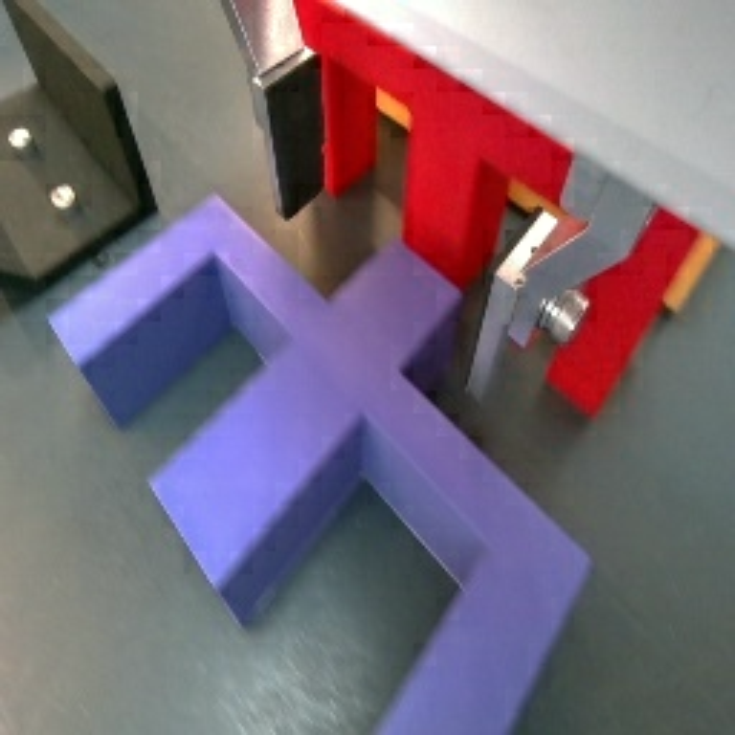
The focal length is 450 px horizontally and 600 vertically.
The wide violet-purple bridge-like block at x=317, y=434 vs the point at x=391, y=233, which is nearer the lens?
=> The wide violet-purple bridge-like block at x=317, y=434
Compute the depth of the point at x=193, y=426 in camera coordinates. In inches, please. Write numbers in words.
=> Six inches
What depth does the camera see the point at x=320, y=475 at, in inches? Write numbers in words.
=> Five inches
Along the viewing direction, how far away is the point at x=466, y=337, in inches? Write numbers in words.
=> Seven inches
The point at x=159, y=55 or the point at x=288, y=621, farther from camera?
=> The point at x=159, y=55
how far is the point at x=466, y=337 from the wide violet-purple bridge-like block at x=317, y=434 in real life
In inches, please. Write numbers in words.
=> Three inches
